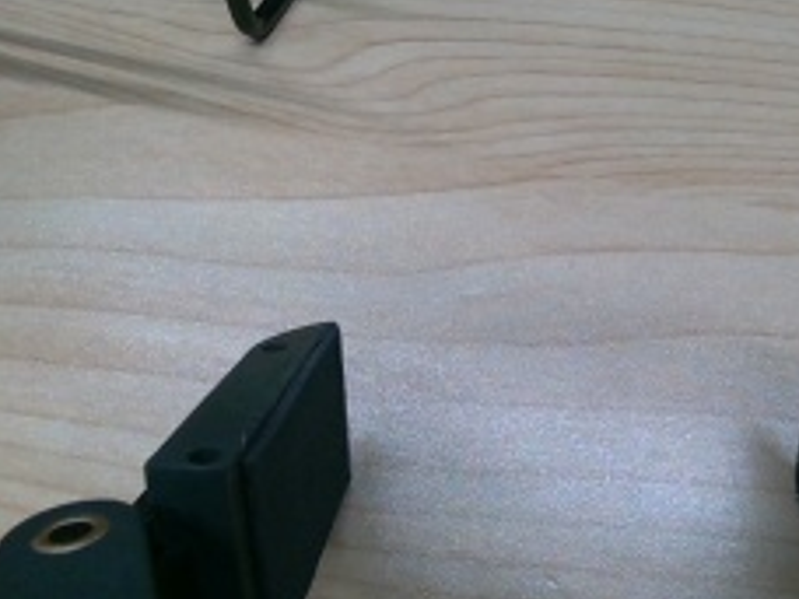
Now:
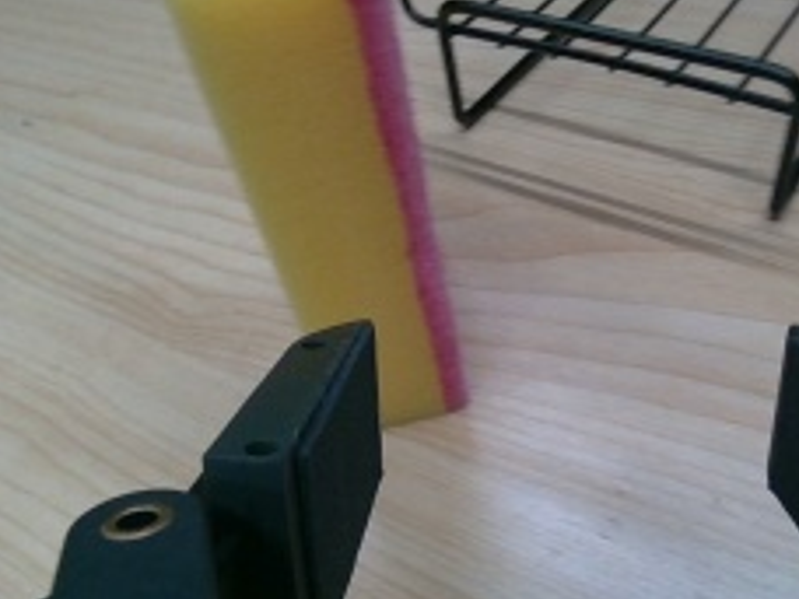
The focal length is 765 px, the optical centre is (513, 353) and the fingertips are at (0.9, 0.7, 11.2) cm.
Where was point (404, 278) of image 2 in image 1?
out of view
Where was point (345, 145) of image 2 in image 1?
out of view
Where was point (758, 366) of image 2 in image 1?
[193, 273]
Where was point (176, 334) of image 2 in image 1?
out of view
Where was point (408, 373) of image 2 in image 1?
out of view
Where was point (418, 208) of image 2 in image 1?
out of view
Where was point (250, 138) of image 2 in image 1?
out of view
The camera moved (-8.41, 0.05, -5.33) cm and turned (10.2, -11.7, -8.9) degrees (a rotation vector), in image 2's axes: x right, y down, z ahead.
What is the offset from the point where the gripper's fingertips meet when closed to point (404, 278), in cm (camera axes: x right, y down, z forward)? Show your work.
Same point in image 1: out of view, so can't triangulate
Depth by eye ≈ 14.6 cm
Right of the camera = (x − centre x) × depth / focal length = (404 − 513) × 14.6 / 765 = -2.1 cm
Down from the camera = (y − centre y) × depth / focal length = (278 − 353) × 14.6 / 765 = -1.4 cm
Offset = (right, down, depth) − fingertips = (-2.1, -1.4, 14.6) − (0.9, 0.7, 11.2) = (-3.0, -2.1, 3.4) cm
Would closing now pinch that exact spot? no
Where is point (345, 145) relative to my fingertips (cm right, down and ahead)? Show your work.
Same point in image 1: out of view, so can't triangulate
Depth by eye ≈ 12.1 cm
Right of the camera = (x − centre x) × depth / focal length = (345 − 513) × 12.1 / 765 = -2.7 cm
Down from the camera = (y − centre y) × depth / focal length = (145 − 353) × 12.1 / 765 = -3.3 cm
Offset = (right, down, depth) − fingertips = (-2.7, -3.3, 12.1) − (0.9, 0.7, 11.2) = (-3.6, -4.0, 0.9) cm
Would closing now pinch that exact spot? no
